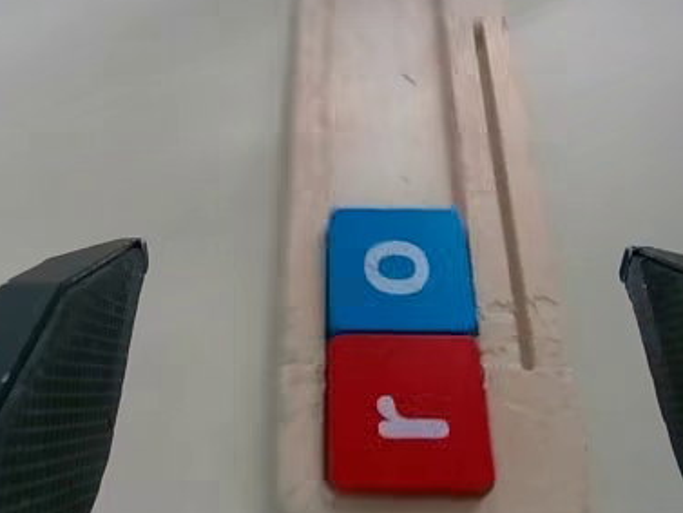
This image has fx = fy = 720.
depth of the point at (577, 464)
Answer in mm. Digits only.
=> 140
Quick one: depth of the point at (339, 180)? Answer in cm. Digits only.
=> 17.5
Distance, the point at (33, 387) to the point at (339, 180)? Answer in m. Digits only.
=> 0.116
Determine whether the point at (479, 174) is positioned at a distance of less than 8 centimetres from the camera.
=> No.
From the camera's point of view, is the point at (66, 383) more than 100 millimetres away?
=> No.
